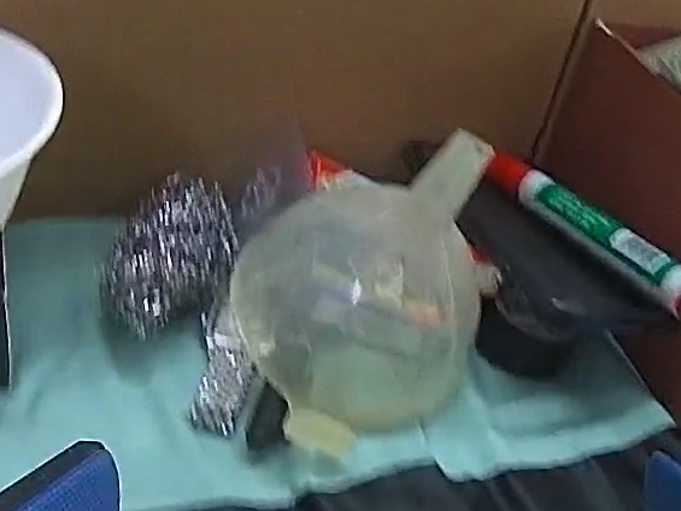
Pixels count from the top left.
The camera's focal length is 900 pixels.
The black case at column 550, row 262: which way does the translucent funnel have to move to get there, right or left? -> Right.
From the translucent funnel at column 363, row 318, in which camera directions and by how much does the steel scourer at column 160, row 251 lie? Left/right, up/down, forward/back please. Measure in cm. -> 7.1 cm left, 2.0 cm up, 2.9 cm forward.
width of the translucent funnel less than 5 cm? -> No.
